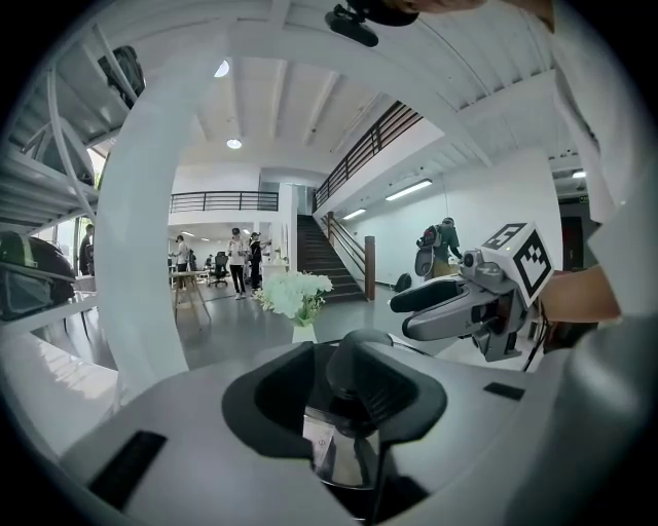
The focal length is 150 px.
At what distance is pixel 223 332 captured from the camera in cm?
176.2

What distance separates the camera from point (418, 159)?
6.404 feet

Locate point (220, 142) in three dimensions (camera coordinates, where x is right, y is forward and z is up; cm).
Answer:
(-419.3, 416.8, 462.6)

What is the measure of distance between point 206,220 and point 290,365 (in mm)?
6642

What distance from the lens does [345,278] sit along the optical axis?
3.427m

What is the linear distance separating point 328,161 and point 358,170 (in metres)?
3.690

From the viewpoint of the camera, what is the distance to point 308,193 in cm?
615.1

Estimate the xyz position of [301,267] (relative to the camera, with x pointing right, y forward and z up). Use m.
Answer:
(-0.496, 2.476, -0.036)

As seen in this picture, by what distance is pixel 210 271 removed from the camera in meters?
4.343

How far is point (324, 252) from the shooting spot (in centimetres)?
412.9

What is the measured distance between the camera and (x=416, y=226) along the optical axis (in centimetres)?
323.1

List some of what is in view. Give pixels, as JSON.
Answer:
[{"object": "paper label", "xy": [327, 444]}]

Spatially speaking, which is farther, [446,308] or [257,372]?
[446,308]

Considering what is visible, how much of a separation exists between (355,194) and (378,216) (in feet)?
3.691

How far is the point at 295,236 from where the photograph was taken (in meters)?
2.410

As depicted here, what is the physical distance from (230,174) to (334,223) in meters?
4.499

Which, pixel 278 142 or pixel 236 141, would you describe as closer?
pixel 236 141

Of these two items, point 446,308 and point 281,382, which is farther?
point 446,308
